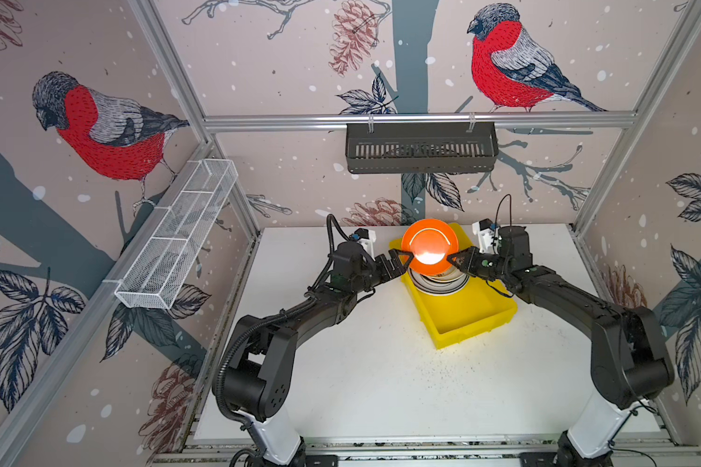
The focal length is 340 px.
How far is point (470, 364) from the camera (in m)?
0.91
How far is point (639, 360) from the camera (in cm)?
50.4
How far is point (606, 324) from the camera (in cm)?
49.7
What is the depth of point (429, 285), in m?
1.04
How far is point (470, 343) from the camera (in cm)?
95.0
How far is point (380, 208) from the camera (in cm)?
124.4
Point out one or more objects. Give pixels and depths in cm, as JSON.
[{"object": "black hanging wire basket", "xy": [372, 148], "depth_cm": 97.1}]
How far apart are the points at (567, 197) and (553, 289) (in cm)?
70.8
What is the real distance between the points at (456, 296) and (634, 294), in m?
0.51
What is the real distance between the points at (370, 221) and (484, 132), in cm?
51.9
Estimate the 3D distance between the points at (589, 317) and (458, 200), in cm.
75.3
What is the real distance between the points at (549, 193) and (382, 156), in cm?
60.0
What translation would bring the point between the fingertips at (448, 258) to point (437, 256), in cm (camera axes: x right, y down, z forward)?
-2.9, -0.5, 0.3
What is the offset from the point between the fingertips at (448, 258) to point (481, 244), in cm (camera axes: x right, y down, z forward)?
7.4, -3.4, -7.0
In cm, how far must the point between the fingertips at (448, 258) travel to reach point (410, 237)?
11.4
